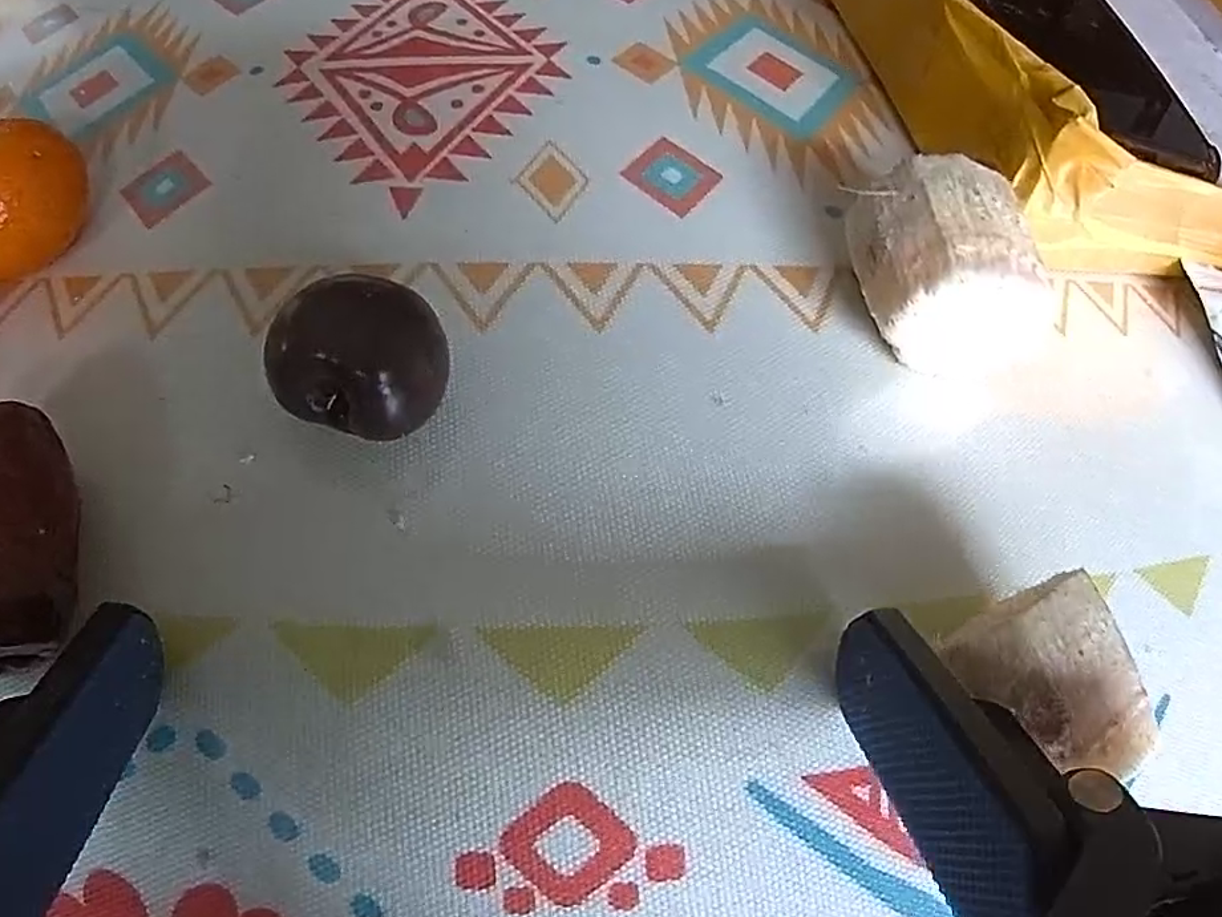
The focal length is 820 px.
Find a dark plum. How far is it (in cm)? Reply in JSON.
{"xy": [355, 354], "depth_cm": 12.0}
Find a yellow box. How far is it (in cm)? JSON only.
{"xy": [1016, 45], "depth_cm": 13.6}
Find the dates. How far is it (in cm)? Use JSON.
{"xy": [0, 524], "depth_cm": 10.0}
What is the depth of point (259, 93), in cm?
19.2
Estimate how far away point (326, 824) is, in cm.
10.1
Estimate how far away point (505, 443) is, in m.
0.136
